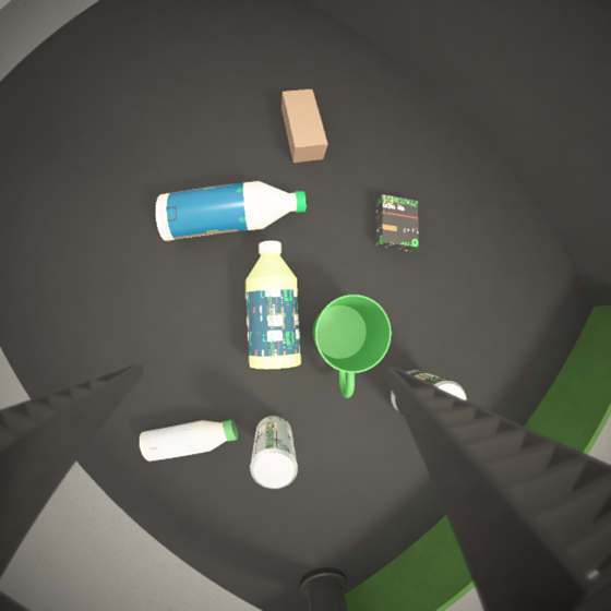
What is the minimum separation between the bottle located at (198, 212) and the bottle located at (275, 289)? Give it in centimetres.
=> 2.4
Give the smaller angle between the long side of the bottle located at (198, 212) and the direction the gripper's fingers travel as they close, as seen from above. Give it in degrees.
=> 6
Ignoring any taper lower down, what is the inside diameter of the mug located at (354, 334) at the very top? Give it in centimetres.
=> 9.2
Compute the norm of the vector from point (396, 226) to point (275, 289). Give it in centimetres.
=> 21.1
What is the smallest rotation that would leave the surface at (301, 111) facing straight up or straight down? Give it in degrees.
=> 0
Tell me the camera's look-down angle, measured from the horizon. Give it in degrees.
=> 84
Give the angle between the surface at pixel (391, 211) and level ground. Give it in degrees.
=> 0
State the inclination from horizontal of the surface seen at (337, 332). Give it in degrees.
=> 0
